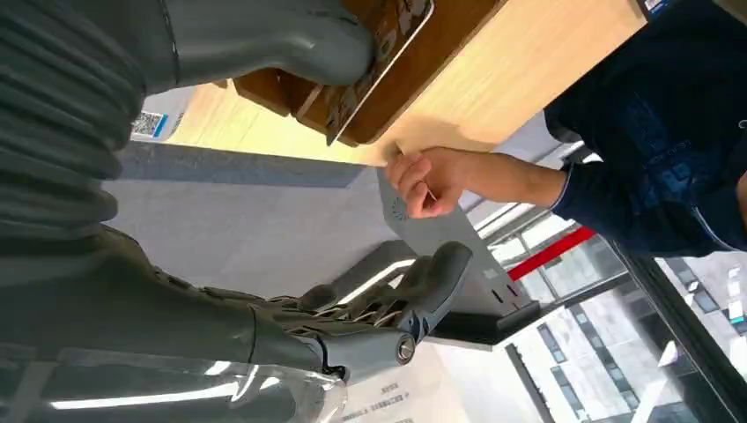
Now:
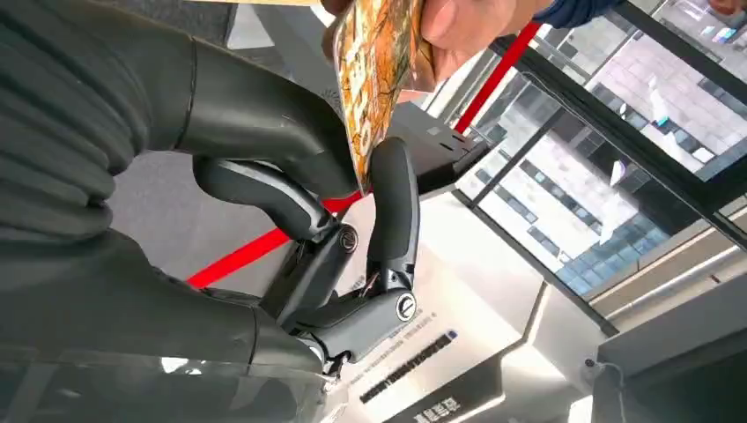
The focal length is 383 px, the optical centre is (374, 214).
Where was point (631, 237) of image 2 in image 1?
[664, 421]
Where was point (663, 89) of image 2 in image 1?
[746, 282]
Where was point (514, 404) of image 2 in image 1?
out of view
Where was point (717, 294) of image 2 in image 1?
out of view
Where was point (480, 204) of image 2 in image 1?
hidden
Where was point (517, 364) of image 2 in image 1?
out of view
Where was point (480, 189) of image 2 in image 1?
hidden
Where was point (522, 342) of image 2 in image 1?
out of view
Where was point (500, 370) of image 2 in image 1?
out of view
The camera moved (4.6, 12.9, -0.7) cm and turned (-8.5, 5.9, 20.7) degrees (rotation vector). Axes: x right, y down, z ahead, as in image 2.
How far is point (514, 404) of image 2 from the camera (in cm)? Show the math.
Same point in image 1: out of view, so can't triangulate
Estimated depth: about 319.3 cm
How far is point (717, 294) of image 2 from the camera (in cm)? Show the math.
Same point in image 1: out of view, so can't triangulate
Estimated depth: about 281.7 cm
